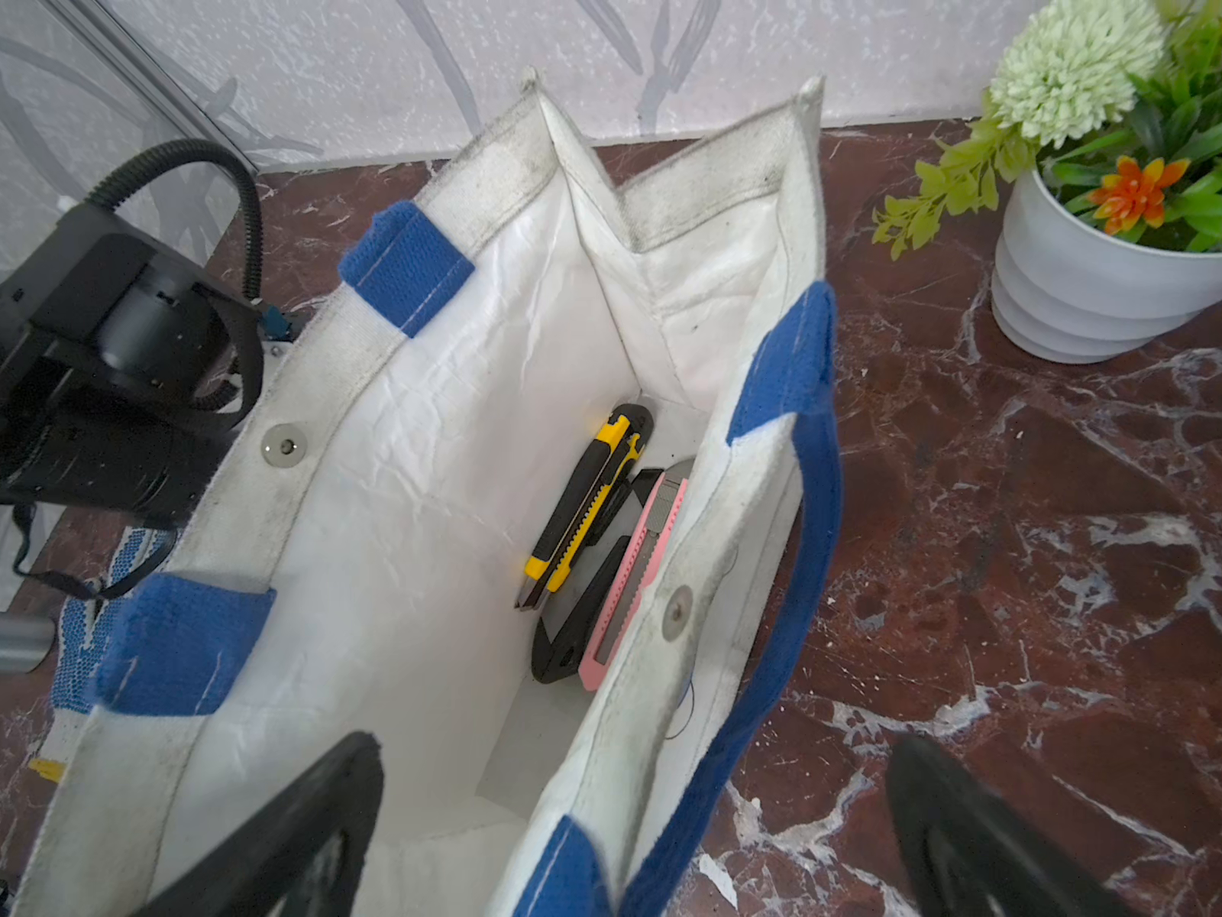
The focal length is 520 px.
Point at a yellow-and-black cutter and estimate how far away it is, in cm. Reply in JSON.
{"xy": [603, 466], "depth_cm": 36.1}
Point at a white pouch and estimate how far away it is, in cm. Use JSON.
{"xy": [537, 297], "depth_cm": 24.6}
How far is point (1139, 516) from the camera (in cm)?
30.3
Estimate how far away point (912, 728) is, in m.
0.292
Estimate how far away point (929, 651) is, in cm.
30.4
